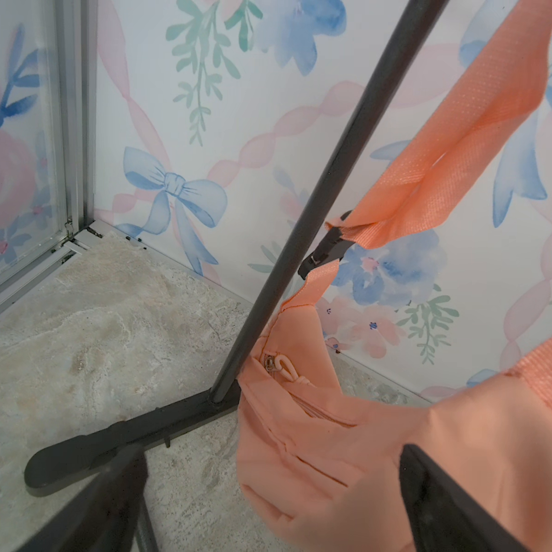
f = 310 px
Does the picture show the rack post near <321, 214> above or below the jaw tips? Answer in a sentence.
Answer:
The rack post near <321, 214> appears above the jaw tips in the picture.
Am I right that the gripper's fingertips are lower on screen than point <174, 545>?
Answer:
No.
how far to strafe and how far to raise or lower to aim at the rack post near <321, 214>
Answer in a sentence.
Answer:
Depth aside, aligning with the rack post near <321, 214> needs a move of 2.7 centimeters right and 4.0 centimeters up.
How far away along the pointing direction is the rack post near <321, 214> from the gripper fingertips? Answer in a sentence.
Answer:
Looking down the gripper's axis, the fingertips are behind the rack post near <321, 214> by 11.1 centimeters.
